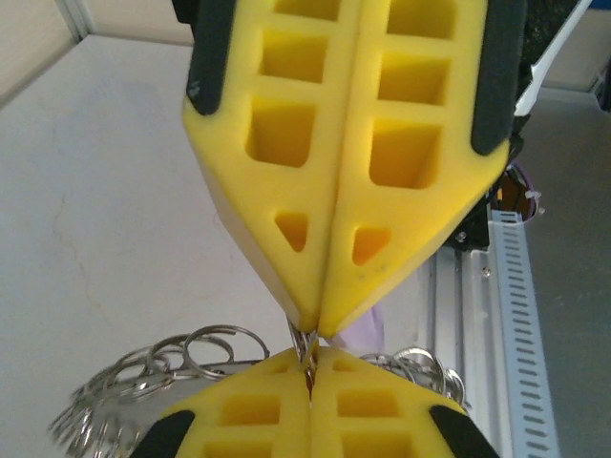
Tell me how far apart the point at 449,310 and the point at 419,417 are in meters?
0.38

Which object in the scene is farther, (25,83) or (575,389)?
(25,83)

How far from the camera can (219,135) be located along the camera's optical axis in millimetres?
58

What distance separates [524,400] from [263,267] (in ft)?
1.31

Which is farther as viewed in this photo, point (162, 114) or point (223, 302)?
point (162, 114)

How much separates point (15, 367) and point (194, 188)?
0.923 ft

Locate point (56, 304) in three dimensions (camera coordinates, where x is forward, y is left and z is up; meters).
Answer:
(0.417, 0.279, -0.086)

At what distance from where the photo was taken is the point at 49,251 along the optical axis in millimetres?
459

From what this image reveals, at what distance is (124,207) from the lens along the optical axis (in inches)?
19.76

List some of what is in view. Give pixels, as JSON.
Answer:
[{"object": "keyring", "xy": [305, 342]}, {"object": "pale lilac key", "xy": [368, 330]}]

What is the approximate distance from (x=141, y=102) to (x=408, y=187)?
679 millimetres

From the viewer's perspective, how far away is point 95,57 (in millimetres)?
728

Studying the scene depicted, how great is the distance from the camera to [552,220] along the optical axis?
488mm

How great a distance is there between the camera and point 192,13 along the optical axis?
0.10 m

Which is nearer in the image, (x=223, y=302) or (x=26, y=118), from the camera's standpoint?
(x=223, y=302)

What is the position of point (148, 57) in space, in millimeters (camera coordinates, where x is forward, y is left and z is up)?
(728, 308, 334)

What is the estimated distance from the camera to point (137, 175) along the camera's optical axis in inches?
21.16

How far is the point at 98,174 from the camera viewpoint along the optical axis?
53.9 centimetres
